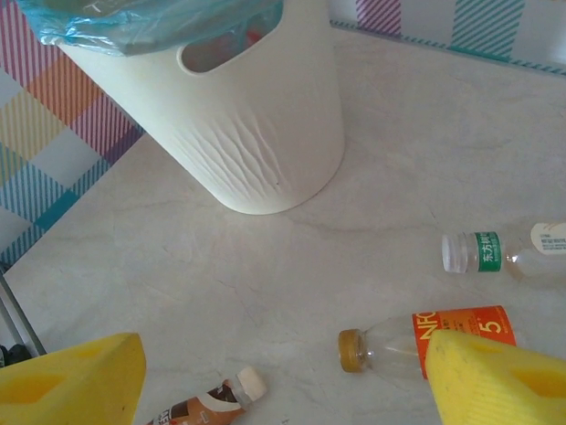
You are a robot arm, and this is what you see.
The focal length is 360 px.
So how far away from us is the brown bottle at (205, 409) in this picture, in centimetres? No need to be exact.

35 centimetres

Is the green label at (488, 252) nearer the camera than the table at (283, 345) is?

yes

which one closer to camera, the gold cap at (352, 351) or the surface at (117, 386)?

the surface at (117, 386)

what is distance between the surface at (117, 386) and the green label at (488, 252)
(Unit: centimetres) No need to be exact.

35 centimetres

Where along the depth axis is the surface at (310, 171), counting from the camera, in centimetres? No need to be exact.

44 centimetres

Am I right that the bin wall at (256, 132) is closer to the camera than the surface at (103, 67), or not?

no

